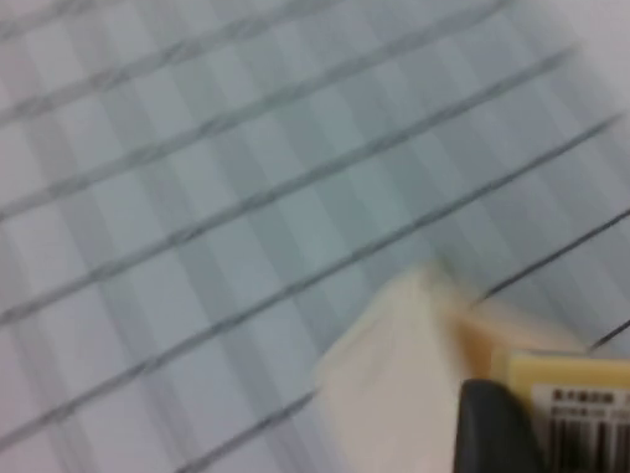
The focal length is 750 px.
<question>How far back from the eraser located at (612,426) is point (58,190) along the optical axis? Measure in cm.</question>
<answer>30.6 centimeters</answer>
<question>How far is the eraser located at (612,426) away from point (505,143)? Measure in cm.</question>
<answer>37.8 centimeters</answer>
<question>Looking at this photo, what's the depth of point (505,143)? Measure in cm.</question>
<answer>47.3 centimeters</answer>
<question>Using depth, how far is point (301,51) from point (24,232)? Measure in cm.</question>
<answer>19.9 centimeters</answer>
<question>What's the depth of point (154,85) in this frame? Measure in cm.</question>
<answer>45.0 centimeters</answer>
